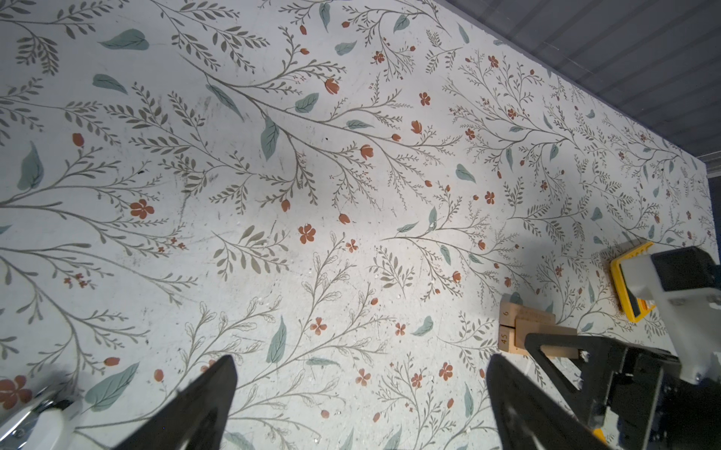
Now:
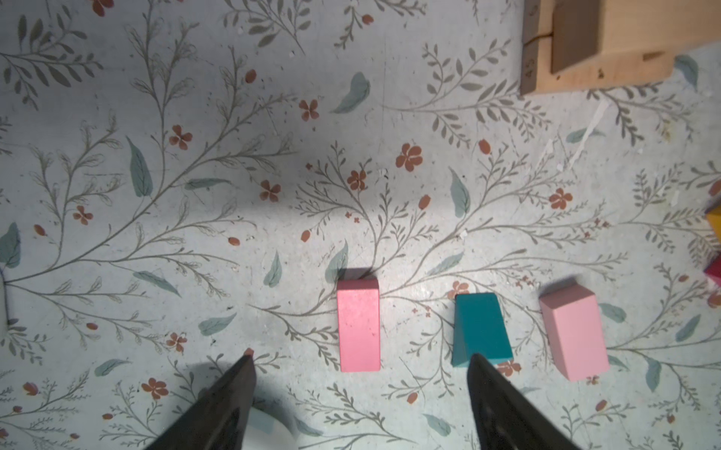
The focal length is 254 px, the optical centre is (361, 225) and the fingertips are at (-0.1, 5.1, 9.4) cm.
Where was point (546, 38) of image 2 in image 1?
[512, 328]
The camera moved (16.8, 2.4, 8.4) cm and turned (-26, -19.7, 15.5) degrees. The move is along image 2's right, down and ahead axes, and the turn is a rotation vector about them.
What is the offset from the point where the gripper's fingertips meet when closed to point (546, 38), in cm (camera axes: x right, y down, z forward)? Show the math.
In image 1: (512, 328)
Lens distortion: small
Without the rotation = (512, 328) rotated by (26, 19.7, -15.5) degrees = (669, 151)
Shift in x = 669 − 546 = 123 px
Pixels from centre = 669 − 361 = 308 px
Depth = (focal length × move right − pixels from centre × move ahead) ÷ shift = (254 × 16.8 − 308 × 8.4) ÷ 123 = (4267.2 − 2587.2) ÷ 123 = 1680 ÷ 123 = 13.7 cm
Right of the camera ≈ 10.1 cm
Down from the camera ≈ -9.5 cm
From the fingertips = (right, down, depth) − fingertips = (10.1, -9.5, 13.7) − (-0.1, 5.1, 9.4) = (10.2, -14.6, 4.3) cm
Would closing now pinch that exact spot? no
